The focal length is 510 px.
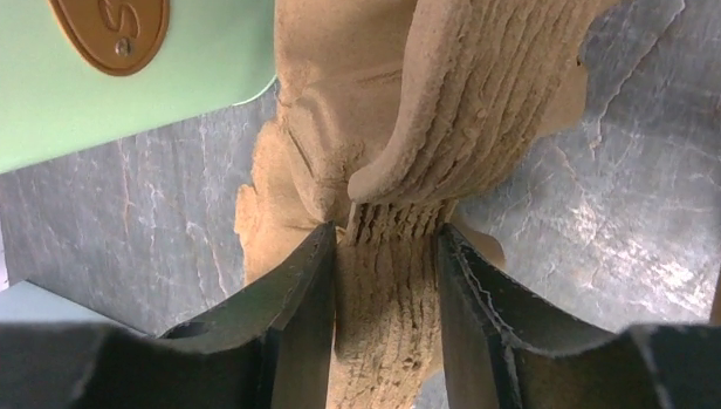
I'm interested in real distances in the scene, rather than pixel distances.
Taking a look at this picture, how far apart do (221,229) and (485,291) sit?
0.25m

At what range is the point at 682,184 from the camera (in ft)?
0.54

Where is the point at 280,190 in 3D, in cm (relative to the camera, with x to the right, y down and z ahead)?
(-2.4, -0.4, 15.7)

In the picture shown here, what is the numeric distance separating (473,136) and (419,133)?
1.2 centimetres

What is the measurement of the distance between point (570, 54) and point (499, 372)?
6.7 cm

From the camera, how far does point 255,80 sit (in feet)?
0.78

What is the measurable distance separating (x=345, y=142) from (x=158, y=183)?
0.819 ft

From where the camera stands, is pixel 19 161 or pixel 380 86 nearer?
pixel 380 86

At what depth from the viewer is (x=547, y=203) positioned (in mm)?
195

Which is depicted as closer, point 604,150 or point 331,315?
point 331,315

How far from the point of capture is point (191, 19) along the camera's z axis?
185mm

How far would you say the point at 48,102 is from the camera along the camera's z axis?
15.6cm

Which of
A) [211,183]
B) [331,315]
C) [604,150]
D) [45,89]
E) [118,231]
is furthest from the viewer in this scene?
[118,231]

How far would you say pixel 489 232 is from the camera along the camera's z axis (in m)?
0.21

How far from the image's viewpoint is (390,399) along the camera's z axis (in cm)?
15.4

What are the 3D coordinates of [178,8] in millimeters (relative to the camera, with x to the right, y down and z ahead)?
(-64, -69, 179)

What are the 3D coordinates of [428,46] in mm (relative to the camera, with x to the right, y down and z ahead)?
(13, -29, 92)

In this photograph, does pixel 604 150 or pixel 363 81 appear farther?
pixel 604 150

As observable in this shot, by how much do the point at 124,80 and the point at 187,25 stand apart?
0.100 ft

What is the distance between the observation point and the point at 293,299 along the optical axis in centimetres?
9.0

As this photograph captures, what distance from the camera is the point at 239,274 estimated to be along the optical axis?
326mm

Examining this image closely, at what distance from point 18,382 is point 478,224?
0.20 m

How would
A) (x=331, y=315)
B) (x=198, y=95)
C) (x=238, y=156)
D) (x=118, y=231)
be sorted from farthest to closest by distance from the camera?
(x=118, y=231), (x=238, y=156), (x=198, y=95), (x=331, y=315)
